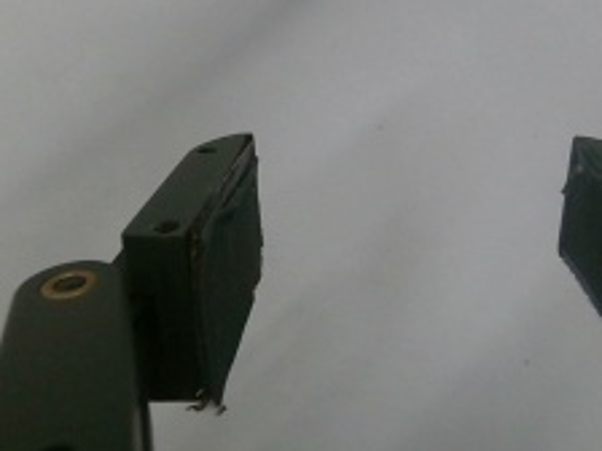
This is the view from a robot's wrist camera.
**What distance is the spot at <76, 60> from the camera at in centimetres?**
18 cm

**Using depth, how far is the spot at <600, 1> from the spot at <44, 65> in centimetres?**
18 cm

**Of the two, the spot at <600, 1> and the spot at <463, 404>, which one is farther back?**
The spot at <600, 1>

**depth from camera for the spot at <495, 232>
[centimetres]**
17 cm

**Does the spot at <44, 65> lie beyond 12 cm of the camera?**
Yes

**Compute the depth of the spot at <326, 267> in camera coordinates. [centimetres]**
16 cm

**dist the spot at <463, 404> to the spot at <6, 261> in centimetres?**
13 cm

